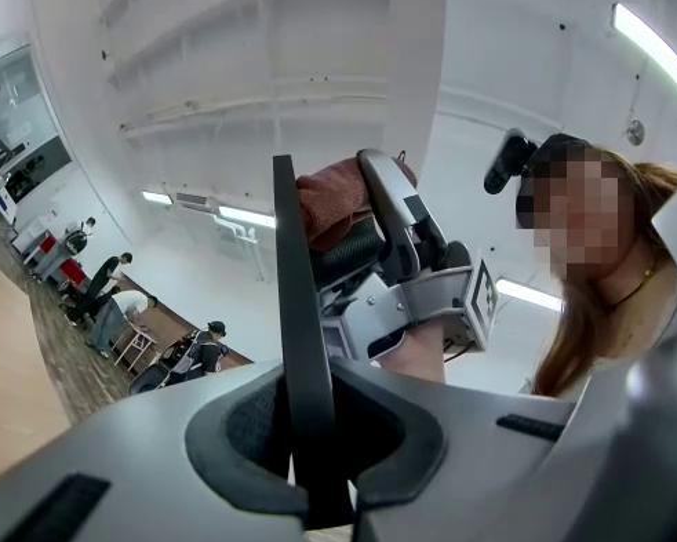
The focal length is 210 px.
[request] Give the range difference of point (173, 251) relative to point (175, 171). Answer in m. Roughly is fine. Leave out the unit.
[reply] 0.9
[request] depth check: point (269, 275) beyond point (235, 88)?
[reply] Yes.
[request] Looking at this photo, what's the depth of point (266, 254)? Answer in m. Roughly is fine. Leave out the unit.
[reply] 3.7
[request] From the camera, how far is point (419, 134)? Answer in m. Roughly is fine. Leave out the unit.
[reply] 0.8
[request] Compute the depth of point (215, 294) in camera coordinates. Answer in m. Roughly is fine. Leave out the unit.
[reply] 3.7
